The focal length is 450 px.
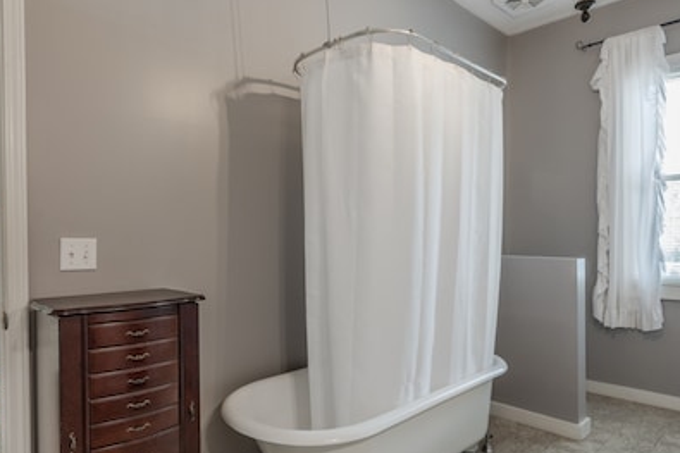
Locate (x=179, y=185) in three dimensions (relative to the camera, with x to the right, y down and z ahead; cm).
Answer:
(-63, -17, 193)

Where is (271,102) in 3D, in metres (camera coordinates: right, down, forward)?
(-0.31, -0.59, 2.21)

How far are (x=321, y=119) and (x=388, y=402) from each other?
1.12 meters

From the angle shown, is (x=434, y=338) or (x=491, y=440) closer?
(x=434, y=338)

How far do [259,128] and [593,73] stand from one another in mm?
2557

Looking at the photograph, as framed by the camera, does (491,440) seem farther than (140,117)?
Yes

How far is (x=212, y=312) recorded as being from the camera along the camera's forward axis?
2008mm

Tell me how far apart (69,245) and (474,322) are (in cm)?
166

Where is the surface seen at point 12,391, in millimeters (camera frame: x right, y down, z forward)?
(-1014, 520, 1562)

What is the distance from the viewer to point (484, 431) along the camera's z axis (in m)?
2.17

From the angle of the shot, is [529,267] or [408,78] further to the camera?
[529,267]

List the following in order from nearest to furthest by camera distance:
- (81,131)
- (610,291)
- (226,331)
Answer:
(81,131), (226,331), (610,291)

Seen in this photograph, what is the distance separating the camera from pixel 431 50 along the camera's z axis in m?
2.94

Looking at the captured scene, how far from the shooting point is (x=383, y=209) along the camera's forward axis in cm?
169

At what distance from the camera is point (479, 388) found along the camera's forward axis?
2.07 meters

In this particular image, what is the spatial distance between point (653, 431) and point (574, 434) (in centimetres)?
52

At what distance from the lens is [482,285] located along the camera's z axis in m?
2.13

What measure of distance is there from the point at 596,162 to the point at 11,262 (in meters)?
3.35

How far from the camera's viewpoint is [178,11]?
194cm

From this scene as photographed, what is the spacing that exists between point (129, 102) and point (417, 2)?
1.99m

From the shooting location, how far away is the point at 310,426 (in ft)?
6.76

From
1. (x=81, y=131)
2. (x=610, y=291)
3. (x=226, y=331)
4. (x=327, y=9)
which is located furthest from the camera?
(x=610, y=291)

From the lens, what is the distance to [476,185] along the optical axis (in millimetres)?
2059
